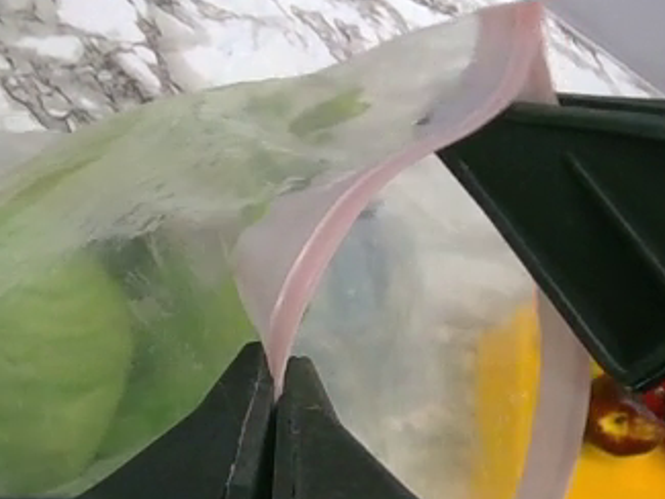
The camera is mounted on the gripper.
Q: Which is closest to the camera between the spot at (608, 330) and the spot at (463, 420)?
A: The spot at (608, 330).
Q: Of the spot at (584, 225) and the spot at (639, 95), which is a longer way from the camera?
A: The spot at (639, 95).
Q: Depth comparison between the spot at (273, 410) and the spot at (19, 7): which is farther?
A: The spot at (19, 7).
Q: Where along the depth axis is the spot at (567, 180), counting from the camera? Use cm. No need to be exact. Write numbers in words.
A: Nineteen centimetres.
